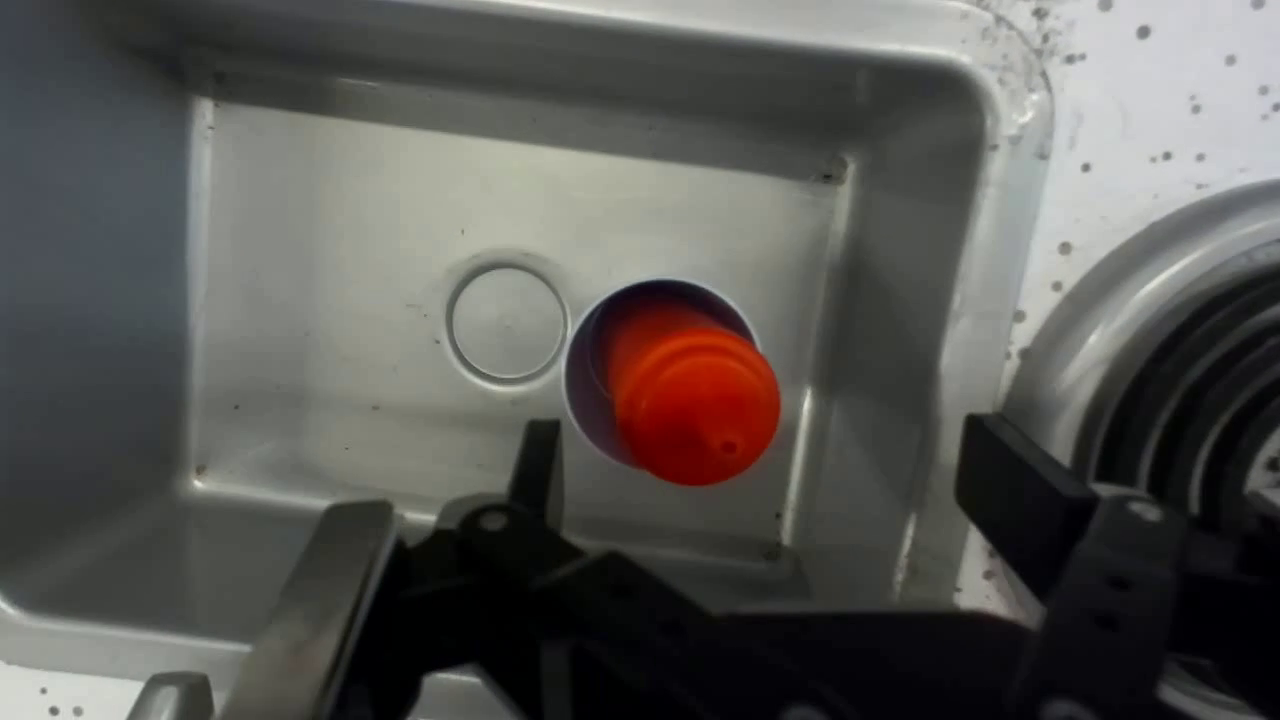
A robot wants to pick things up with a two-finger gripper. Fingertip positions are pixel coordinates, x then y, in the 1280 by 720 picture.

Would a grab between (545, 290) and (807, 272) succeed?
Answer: No

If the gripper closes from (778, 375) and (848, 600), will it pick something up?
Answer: No

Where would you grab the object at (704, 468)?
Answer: [[549, 381], [805, 362]]

